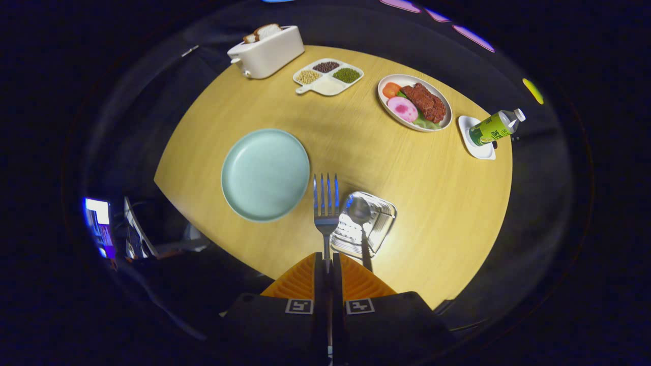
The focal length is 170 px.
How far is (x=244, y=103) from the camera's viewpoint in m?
0.362

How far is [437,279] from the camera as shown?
0.278 metres

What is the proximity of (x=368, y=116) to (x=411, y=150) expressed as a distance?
0.130 m

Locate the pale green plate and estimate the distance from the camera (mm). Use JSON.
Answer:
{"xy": [265, 174], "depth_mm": 334}

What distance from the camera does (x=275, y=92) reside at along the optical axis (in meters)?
0.360

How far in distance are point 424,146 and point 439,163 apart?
5.6 centimetres

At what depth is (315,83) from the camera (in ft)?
1.107

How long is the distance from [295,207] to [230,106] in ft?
1.281

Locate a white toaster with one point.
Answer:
[266,52]

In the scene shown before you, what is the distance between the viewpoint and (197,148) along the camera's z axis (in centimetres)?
36.0

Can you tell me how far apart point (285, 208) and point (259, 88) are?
1.307ft

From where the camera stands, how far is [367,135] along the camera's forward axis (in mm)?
333

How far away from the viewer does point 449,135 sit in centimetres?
31.4

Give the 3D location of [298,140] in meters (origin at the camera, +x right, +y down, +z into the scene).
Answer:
(-0.067, -0.122, 0.342)

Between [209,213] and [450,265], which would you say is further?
[209,213]

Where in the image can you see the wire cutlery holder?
[375, 226]

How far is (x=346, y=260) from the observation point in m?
0.122

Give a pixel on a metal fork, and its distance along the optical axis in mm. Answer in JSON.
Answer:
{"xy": [326, 221], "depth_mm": 154}

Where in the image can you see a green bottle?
(494, 127)

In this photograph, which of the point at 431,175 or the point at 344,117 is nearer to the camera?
the point at 431,175

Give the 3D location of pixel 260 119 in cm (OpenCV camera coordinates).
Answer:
(-17.1, -20.0, 35.3)

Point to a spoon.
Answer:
(360, 212)
